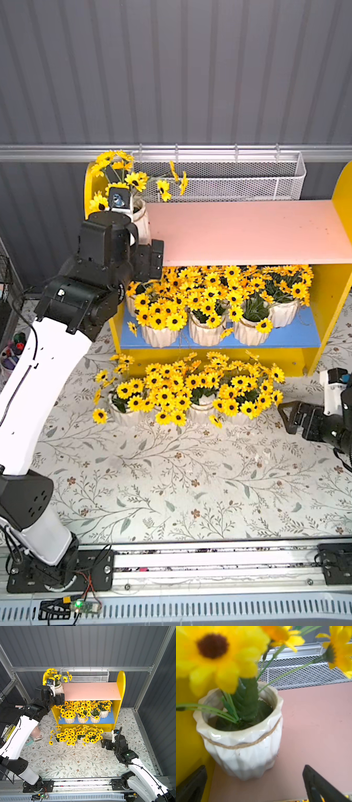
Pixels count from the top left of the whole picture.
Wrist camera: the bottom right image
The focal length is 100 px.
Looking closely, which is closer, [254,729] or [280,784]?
[254,729]

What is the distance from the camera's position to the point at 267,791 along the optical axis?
4.35 inches

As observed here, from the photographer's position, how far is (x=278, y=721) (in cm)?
8.9

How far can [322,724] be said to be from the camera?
6.92 inches

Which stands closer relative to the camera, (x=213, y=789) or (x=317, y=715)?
(x=213, y=789)

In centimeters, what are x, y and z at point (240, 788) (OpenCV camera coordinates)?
(-2.8, 8.1, 11.2)

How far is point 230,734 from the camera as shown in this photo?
69 mm

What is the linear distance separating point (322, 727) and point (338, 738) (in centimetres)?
2.4

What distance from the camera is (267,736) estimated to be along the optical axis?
8.2cm

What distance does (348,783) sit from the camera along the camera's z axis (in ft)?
0.389

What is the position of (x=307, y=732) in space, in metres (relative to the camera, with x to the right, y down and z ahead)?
(0.069, 0.027, 0.166)

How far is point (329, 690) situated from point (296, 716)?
122mm

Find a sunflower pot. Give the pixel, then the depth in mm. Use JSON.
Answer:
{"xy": [244, 755], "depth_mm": 80}

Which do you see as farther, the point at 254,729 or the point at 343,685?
the point at 343,685

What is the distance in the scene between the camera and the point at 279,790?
0.112 metres

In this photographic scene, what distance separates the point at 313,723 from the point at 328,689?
0.121 meters

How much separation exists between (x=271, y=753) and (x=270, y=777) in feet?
0.137

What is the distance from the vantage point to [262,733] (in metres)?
0.076
